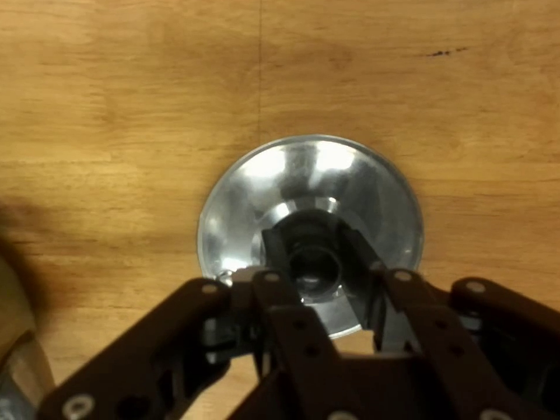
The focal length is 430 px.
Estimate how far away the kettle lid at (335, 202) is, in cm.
18.2
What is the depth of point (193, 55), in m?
0.17
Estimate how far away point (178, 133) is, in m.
0.18
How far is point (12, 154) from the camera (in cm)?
18.7
